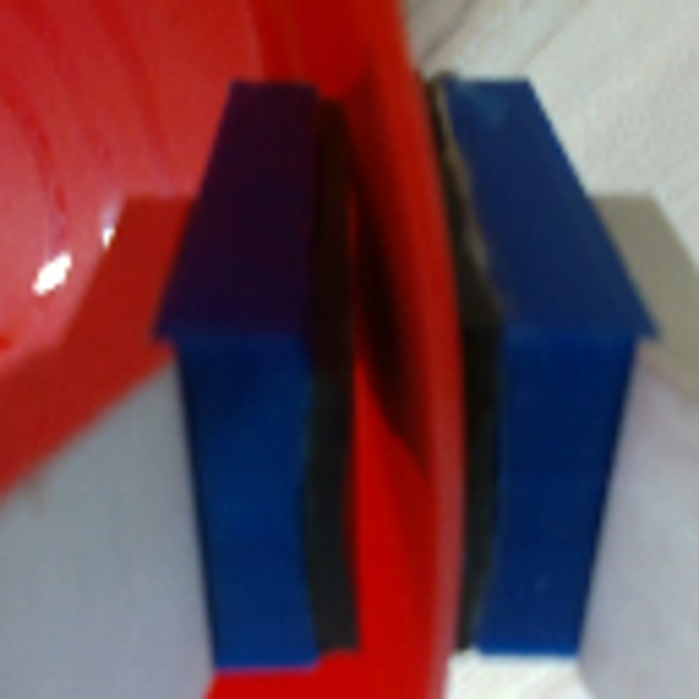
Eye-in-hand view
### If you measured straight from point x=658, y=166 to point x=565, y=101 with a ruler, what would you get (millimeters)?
23 millimetres

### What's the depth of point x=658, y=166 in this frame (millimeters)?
128 millimetres

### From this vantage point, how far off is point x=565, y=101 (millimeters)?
142 millimetres

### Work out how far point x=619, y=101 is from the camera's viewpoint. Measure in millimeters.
135 millimetres

